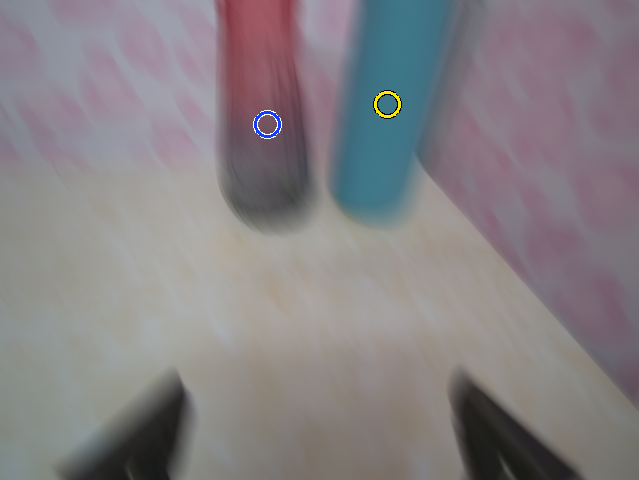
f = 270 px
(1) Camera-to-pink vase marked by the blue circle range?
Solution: roughly 238 mm
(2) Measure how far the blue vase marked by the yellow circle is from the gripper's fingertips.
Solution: roughly 229 mm
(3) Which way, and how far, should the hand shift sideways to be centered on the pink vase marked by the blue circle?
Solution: left: 44 mm
